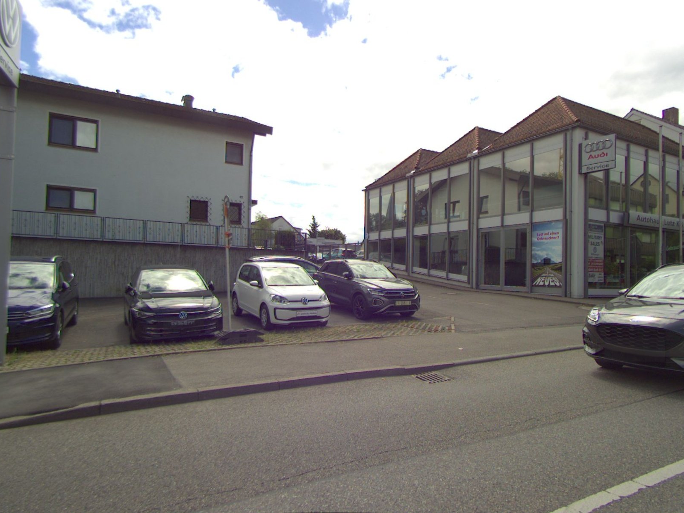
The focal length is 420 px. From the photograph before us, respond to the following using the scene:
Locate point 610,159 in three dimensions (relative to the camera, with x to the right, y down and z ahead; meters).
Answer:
(9.74, -3.38, 15.52)

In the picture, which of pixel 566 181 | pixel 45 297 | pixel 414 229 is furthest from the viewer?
pixel 414 229

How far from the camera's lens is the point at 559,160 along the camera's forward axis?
663 inches

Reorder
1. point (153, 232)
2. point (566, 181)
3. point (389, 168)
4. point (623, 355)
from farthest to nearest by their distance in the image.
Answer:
1. point (389, 168)
2. point (153, 232)
3. point (566, 181)
4. point (623, 355)

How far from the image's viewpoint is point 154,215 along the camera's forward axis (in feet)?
61.8

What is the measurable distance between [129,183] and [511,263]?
23480 millimetres

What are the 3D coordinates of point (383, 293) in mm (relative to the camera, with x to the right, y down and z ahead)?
(1087, 947, 11082)

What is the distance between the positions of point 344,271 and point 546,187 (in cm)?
2597

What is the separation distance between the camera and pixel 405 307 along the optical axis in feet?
40.1

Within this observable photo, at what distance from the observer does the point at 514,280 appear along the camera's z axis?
18.7 m

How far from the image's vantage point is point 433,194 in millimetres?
38001

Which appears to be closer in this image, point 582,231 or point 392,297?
point 392,297

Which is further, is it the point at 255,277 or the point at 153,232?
the point at 153,232

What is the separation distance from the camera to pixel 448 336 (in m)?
8.26

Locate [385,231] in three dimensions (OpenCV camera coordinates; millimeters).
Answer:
(2808, -1533, 27504)

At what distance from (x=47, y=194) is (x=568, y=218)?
2097 centimetres

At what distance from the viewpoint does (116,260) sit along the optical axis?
16433mm

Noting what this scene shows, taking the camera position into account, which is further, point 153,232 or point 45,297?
point 153,232

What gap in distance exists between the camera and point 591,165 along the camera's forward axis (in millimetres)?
16205

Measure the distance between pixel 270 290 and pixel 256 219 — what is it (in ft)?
212

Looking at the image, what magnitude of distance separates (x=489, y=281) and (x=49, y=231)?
60.1 feet

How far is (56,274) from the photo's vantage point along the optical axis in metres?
8.38

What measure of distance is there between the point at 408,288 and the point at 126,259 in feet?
38.1
